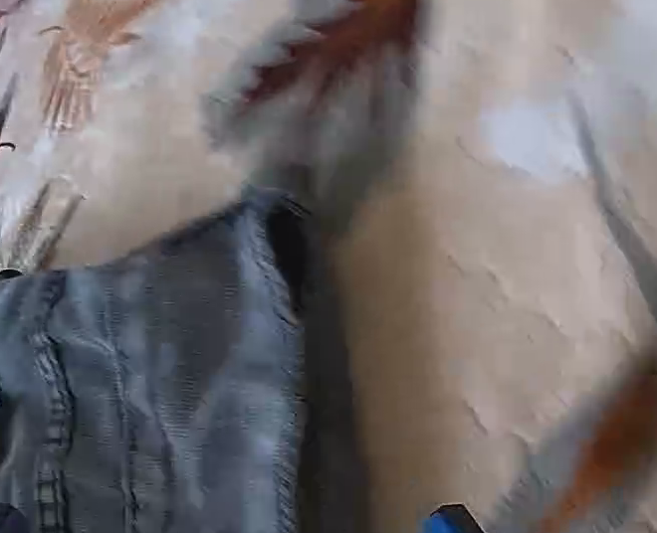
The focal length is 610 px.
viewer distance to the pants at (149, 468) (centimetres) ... 16.6
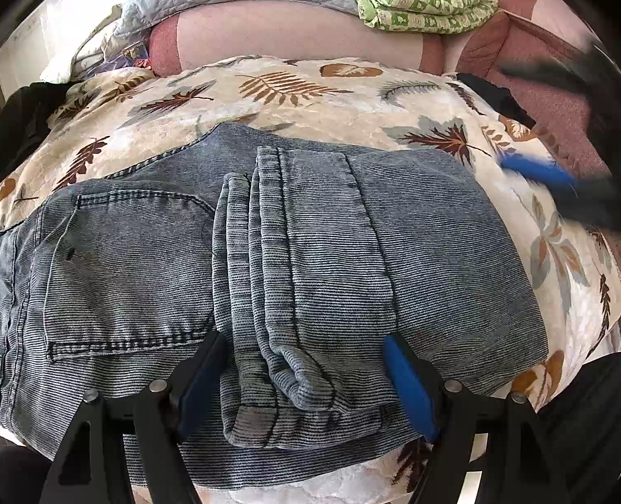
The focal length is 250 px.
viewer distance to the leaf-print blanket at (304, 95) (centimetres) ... 28.0
